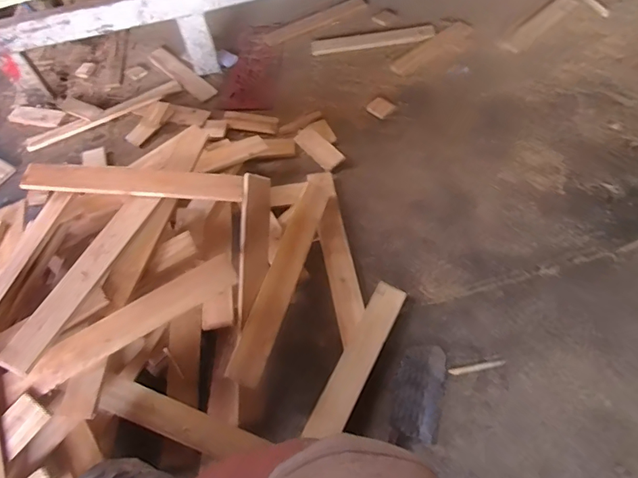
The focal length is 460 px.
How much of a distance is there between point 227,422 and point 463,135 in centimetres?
95.3

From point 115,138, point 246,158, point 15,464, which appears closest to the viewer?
point 15,464

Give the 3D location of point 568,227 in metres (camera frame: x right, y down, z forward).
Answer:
(0.576, -0.026, 1.103)

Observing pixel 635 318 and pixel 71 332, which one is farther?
pixel 635 318

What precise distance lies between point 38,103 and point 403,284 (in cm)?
141.1

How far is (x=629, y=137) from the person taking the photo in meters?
1.246

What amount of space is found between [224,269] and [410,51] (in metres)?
0.995

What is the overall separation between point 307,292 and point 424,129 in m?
0.610

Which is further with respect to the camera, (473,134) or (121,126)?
(121,126)

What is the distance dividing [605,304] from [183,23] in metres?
1.354

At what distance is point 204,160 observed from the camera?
1121mm

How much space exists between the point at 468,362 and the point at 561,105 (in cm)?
83.1

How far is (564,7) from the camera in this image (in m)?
1.537

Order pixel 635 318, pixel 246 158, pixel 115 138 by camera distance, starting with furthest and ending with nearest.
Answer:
1. pixel 115 138
2. pixel 246 158
3. pixel 635 318

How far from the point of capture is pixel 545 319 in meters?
0.995

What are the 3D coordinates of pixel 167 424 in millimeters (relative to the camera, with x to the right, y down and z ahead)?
(-290, 354, 874)

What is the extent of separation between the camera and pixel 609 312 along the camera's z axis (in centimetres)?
100.6

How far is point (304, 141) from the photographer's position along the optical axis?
1324 millimetres

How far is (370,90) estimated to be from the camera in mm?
1418

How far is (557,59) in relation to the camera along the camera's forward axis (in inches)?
55.76

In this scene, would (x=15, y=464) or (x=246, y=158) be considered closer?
(x=15, y=464)

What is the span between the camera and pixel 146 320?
86.5 cm

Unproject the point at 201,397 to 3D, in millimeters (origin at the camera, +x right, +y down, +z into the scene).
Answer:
(-238, 320, 930)
